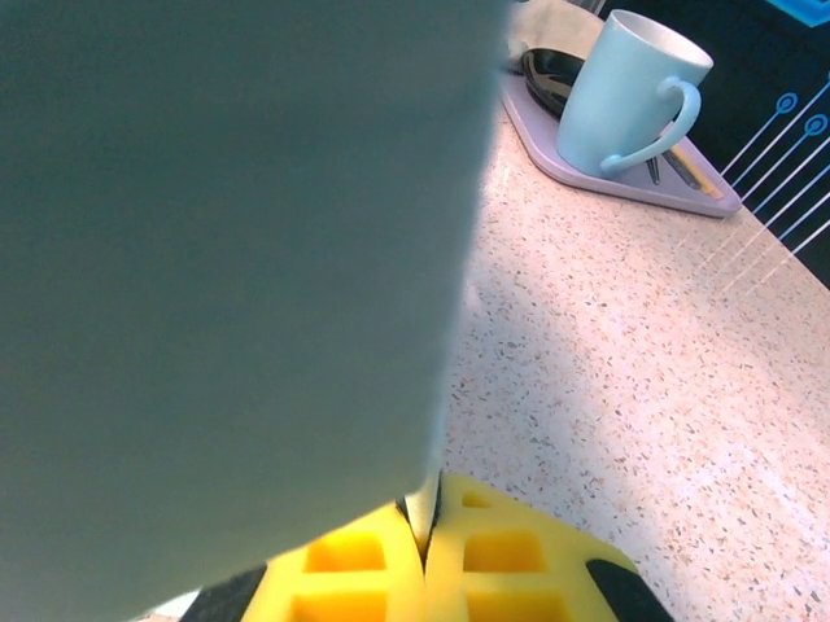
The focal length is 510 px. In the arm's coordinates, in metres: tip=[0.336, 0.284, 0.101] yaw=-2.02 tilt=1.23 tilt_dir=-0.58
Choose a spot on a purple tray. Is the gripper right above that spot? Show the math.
Purple tray: at (537, 126)
Going straight down, the gripper lands at: (323, 620)
Gap right in the image ≈ 0.139 m
Gap up in the image ≈ 0.392 m
Image right, in the arm's axes = (cos(yaw), sin(yaw)) = (cos(-2.02), sin(-2.02)) = (-0.434, -0.901)
Image up, in the arm's axes = (-sin(yaw), cos(yaw)) = (0.901, -0.434)
Move = gap right * image right + gap up * image up = 0.139 * (-0.434, -0.901) + 0.392 * (0.901, -0.434) = (0.293, -0.295) m
Goal = tip + move = (0.336, 0.284) + (0.293, -0.295) = (0.629, -0.011) m
Length of the move = sqrt(0.293^2 + (-0.295)^2) = 0.416 m
Lined up (within 0.02 m)? 0.416 >= 0.02, so no
